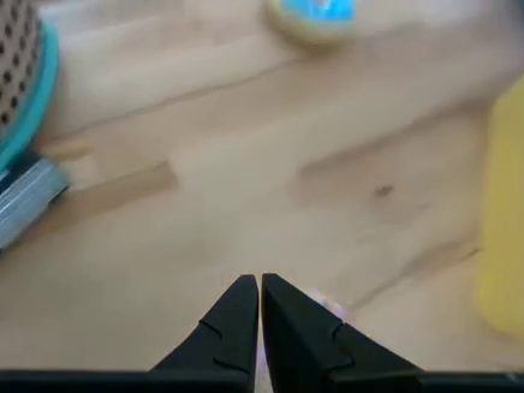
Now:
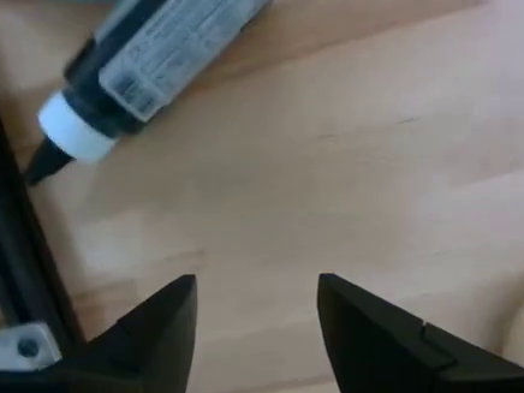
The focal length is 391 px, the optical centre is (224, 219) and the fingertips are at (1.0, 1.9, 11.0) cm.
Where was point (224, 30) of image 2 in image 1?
[38, 204]
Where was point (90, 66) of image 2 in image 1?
out of view
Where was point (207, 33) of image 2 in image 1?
[27, 205]
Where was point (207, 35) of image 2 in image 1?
[28, 206]
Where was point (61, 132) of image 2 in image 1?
out of view
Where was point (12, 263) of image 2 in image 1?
out of view
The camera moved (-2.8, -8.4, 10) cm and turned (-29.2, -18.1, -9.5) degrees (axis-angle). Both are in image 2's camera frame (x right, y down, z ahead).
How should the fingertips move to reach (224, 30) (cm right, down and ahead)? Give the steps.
Match in image 1: (38, 204)
Lens distortion: small
With the camera's turn undone = (38, 204) rotated by (29.2, 18.1, 9.5) degrees = (179, -32)
Shift in y = -32 − 30 = -62 px
Pixels from centre = -32 − 219 = -251 px
Depth = (focal length × move down − pixels from centre × move ahead) / shift = (391 × (-8.4) − (-251) × 10) / (-62) = (-3284.4 − (-2510)) / (-62) = -774.4 / (-62) = 12.5 cm
Right of the camera = (x − centre x) × depth / focal length = (224 − 224) × 12.5 / 391 = 0.0 cm
Down from the camera = (y − centre y) × depth / focal length = (30 − 219) × 12.5 / 391 = -6.0 cm
Offset = (right, down, depth) − fingertips = (0.0, -6.0, 12.5) − (1.0, 1.9, 11.0) = (-1.0, -7.9, 1.5) cm
Between the fingers? no
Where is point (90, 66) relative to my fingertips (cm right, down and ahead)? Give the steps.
Match in image 1: out of view, so can't triangulate
Depth by eye ≈ 12.7 cm
Right of the camera = (x − centre x) × depth / focal length = (90 − 224) × 12.7 / 391 = -4.4 cm
Down from the camera = (y − centre y) × depth / focal length = (66 − 219) × 12.7 / 391 = -5.0 cm
Offset = (right, down, depth) − fingertips = (-4.4, -5.0, 12.7) − (1.0, 1.9, 11.0) = (-5.4, -6.9, 1.7) cm
Between the fingers? no
